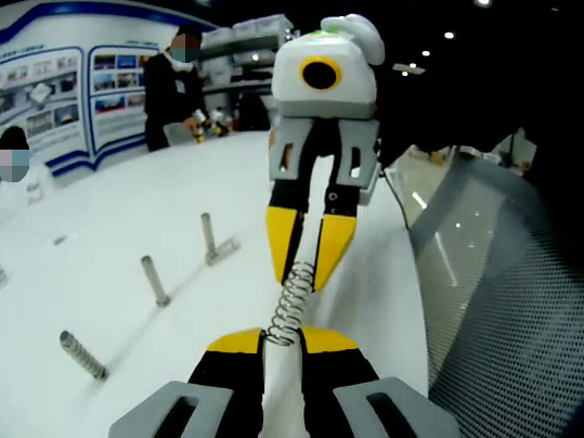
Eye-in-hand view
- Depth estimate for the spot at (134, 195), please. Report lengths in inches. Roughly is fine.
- 19 inches.
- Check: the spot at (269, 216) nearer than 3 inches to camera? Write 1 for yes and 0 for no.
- 0
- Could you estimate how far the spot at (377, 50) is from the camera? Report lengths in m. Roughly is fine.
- Roughly 0.13 metres from the viewpoint.
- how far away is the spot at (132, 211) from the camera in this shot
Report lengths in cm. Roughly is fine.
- Estimated at 39 centimetres.
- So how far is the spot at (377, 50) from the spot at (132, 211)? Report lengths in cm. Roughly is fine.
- Best guess: 49 centimetres.
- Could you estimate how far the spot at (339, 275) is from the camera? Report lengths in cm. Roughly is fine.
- Roughly 25 centimetres from the viewpoint.
